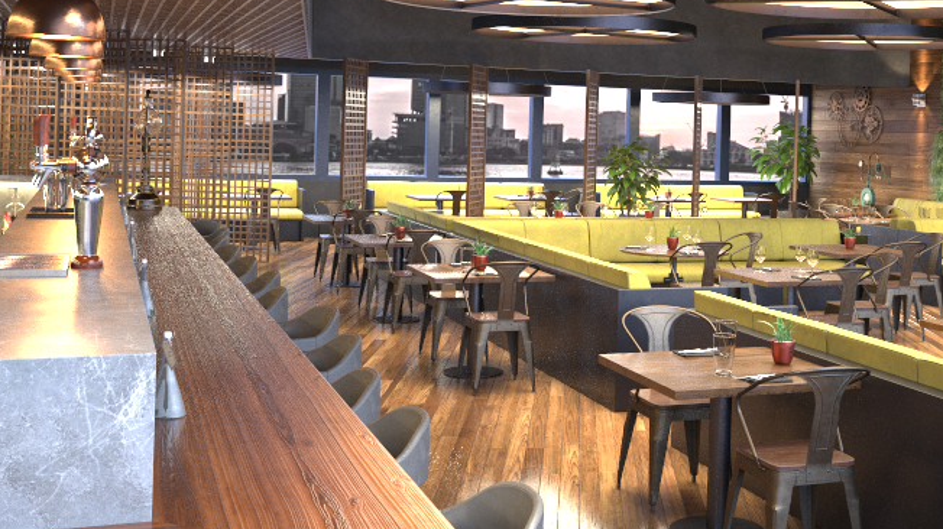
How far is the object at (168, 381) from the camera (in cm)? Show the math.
Opposite edges: (170, 331), (170, 419)
Real size ≈ 21.3 cm
Size in pixels = 419 − 331 = 88 px
Focal length ≈ 1280 px
Distance from the camera = focal length × real size / size in pixels = 1280 × 21.3 / 88 = 309.8 cm
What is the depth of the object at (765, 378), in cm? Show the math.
Opposite edges: (738, 380), (789, 376)
Real size ≈ 22.4 cm
Size in pixels = √((789 − 738)² + (380 − 376)²) = 51 px
Distance from the camera = focal length × real size / size in pixels = 1280 × 22.4 / 51 = 562.2 cm
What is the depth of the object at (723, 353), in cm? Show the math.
Opposite edges: (724, 331), (726, 376)
Real size ≈ 19.6 cm
Size in pixels = √((726 − 724)² + (376 − 331)²) = 45 px
Distance from the camera = focal length × real size / size in pixels = 1280 × 19.6 / 45 = 557.5 cm
